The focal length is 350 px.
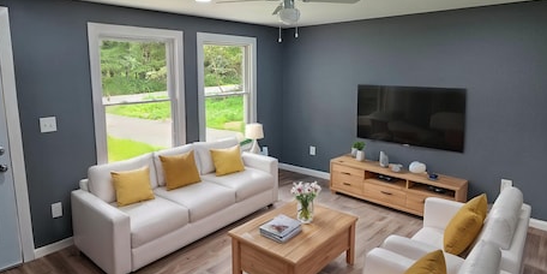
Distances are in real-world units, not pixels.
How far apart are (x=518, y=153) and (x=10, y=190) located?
4.87 m

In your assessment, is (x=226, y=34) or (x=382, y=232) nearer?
(x=382, y=232)

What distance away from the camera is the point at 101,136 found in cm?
338

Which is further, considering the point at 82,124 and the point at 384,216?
the point at 384,216

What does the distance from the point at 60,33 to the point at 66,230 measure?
186cm

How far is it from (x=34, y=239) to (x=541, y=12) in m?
5.18

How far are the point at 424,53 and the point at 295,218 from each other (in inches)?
103

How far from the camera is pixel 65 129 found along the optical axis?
3.09 meters

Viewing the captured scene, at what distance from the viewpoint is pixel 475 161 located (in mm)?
4167

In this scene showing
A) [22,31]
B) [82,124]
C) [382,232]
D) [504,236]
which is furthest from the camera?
[382,232]

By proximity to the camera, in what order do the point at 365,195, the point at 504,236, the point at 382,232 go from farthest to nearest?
1. the point at 365,195
2. the point at 382,232
3. the point at 504,236

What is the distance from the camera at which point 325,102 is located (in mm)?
5237

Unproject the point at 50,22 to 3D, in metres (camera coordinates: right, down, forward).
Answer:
(-1.97, -1.01, 2.86)

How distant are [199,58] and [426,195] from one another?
120 inches

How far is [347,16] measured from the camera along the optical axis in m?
4.38

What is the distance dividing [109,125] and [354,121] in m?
3.19

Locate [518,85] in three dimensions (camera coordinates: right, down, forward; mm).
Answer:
(2441, -522, 3807)

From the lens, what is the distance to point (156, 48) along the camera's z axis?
3.85 metres

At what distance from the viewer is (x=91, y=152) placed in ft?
10.9

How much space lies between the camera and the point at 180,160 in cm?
364

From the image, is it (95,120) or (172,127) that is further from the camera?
(172,127)

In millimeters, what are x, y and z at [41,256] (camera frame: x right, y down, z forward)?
(-2115, 1087, 3016)

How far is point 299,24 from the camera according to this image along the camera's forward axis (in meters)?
5.09
